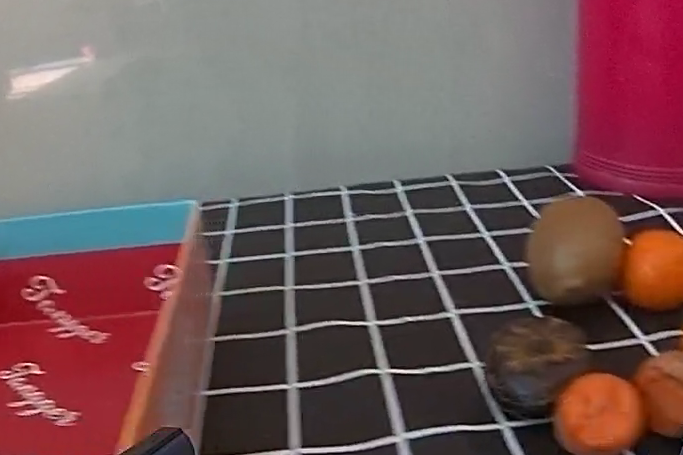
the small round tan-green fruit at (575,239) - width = 4.8 centimetres
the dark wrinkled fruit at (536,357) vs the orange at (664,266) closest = the dark wrinkled fruit
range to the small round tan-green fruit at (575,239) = 34.3 centimetres
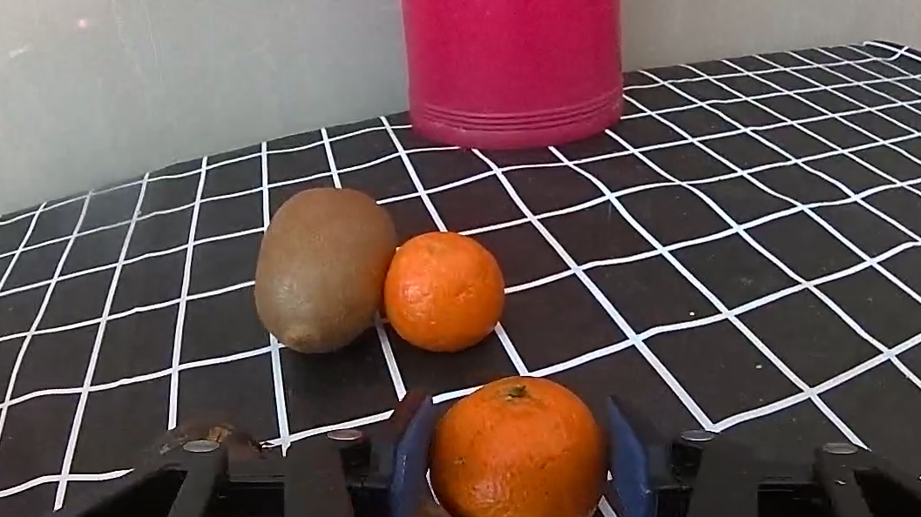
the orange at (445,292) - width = 3.8 centimetres
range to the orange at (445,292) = 19.9 centimetres
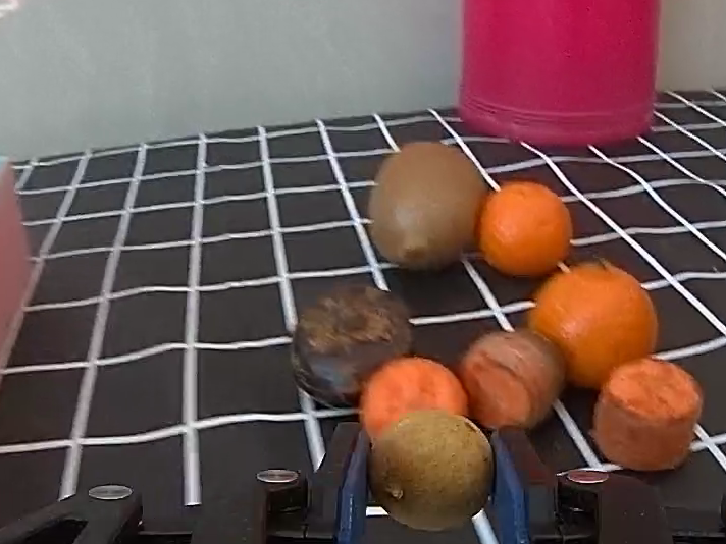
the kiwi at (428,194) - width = 4.5 centimetres
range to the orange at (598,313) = 23.1 centimetres
